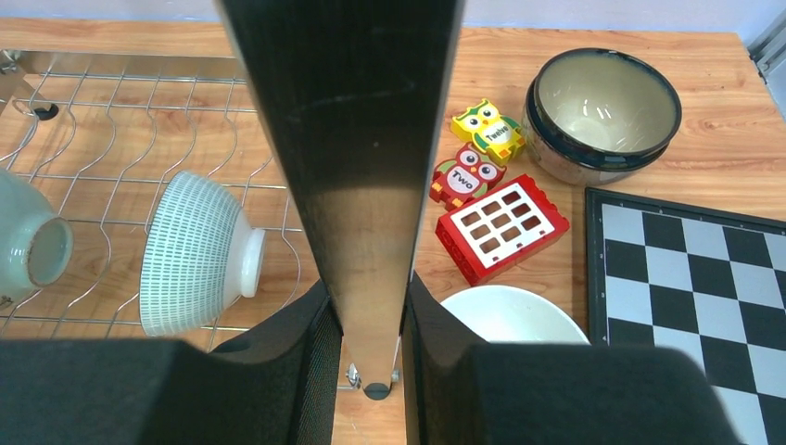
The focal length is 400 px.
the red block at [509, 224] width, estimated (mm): 64
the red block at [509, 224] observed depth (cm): 34.3
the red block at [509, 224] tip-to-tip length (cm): 10.0
